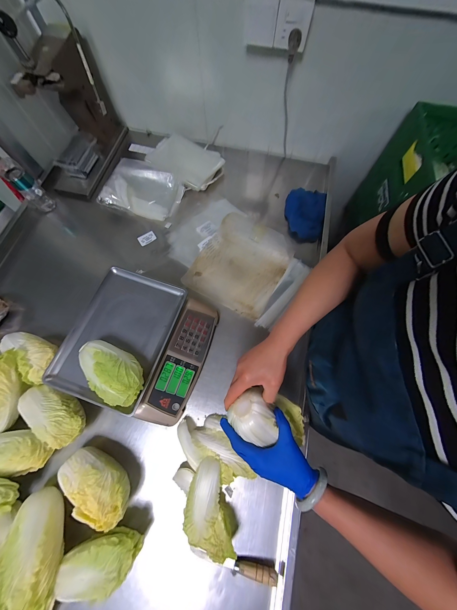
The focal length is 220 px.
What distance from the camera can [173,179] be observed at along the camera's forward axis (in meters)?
0.730

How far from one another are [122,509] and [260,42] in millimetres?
1074

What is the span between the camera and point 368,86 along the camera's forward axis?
1.910 feet

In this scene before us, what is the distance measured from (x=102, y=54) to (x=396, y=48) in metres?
0.785

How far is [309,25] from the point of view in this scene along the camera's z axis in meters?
0.473

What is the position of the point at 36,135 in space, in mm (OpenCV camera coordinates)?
(-631, -556, 709)

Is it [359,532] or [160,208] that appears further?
[160,208]

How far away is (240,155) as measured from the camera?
778 mm

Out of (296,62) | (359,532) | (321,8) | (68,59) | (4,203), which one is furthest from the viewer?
(4,203)

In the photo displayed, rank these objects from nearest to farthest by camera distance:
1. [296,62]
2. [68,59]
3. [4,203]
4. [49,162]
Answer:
[296,62]
[68,59]
[49,162]
[4,203]

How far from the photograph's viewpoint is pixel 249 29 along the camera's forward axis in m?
0.501

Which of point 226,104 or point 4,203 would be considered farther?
point 4,203

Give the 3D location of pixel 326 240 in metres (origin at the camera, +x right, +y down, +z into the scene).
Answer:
(0.309, -0.204, 0.683)

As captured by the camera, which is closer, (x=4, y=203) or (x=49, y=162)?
(x=49, y=162)

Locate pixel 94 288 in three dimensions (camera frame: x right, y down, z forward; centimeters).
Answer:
(-70.5, -8.9, 113.8)

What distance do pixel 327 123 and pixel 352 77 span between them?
12.5 centimetres

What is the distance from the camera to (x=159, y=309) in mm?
571

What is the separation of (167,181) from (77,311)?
1.688ft

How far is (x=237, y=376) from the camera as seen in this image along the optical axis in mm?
370

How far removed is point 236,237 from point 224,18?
491 millimetres

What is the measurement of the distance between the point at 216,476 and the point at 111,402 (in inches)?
11.11

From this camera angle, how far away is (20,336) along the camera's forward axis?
0.558 meters

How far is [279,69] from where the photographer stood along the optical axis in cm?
55.0
